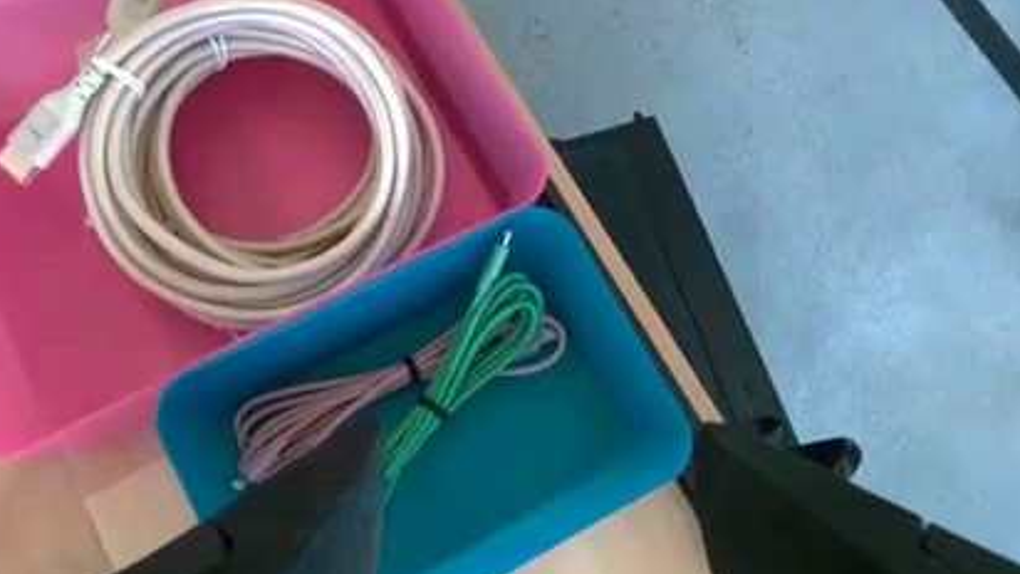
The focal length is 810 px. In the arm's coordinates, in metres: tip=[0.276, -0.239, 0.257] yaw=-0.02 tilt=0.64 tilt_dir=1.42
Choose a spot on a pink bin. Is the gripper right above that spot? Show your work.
Pink bin: at (55, 345)
Going straight down, the gripper lands at: (439, 523)
Error right in the image: about -0.180 m
Error up in the image: about 0.078 m
Image right, in the arm's axes = (cos(yaw), sin(yaw)) = (cos(-0.02), sin(-0.02)) = (1.000, -0.020)
Image up, in the arm's axes = (-sin(yaw), cos(yaw)) = (0.020, 1.000)
Move = error right * image right + error up * image up = -0.180 * (1.000, -0.020) + 0.078 * (0.020, 1.000) = (-0.178, 0.082) m
Target = tip + move = (0.276, -0.239) + (-0.178, 0.082) = (0.098, -0.157) m
Distance to move = sqrt((-0.178)^2 + 0.082^2) = 0.196 m
Lined up (within 0.02 m)? 0.196 >= 0.02, so no
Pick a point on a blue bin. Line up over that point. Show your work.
Blue bin: at (565, 441)
Going straight down, the gripper lands at: (439, 523)
Error right in the image: about 0.059 m
Error up in the image: about 0.038 m
Image right, in the arm's axes = (cos(yaw), sin(yaw)) = (cos(-0.02), sin(-0.02)) = (1.000, -0.020)
Image up, in the arm's axes = (-sin(yaw), cos(yaw)) = (0.020, 1.000)
Move = error right * image right + error up * image up = 0.059 * (1.000, -0.020) + 0.038 * (0.020, 1.000) = (0.060, 0.037) m
Target = tip + move = (0.276, -0.239) + (0.060, 0.037) = (0.336, -0.202) m
Distance to move = sqrt(0.060^2 + 0.037^2) = 0.070 m
Lined up before moving (within 0.02 m)? 0.070 >= 0.02, so no
